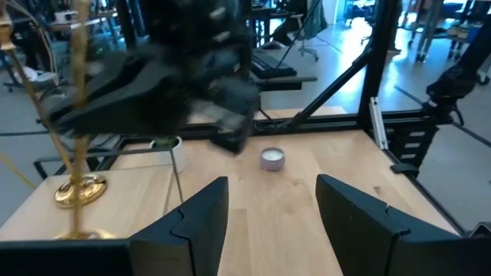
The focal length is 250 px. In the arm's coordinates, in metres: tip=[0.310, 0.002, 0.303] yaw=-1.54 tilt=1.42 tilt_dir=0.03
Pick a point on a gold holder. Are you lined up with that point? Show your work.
Gold holder: at (78, 138)
Going straight down, the gripper lands: below the image
Error right in the image ≈ -0.116 m
Error up in the image ≈ 0.052 m
Image right, in the arm's axes = (cos(yaw), sin(yaw)) = (cos(-1.54), sin(-1.54)) = (0.031, -1.000)
Image up, in the arm's axes = (-sin(yaw), cos(yaw)) = (1.000, 0.031)
Move = error right × image right + error up × image up = -0.116 × (0.031, -1.000) + 0.052 × (1.000, 0.031) = (0.048, 0.118) m
New position = tip + move = (0.310, 0.002) + (0.048, 0.118) = (0.358, 0.120) m
Length of the move = √(0.048² + 0.118²) = 0.127 m
Lined up (within 0.02 m)? 0.127 ≥ 0.02, so no
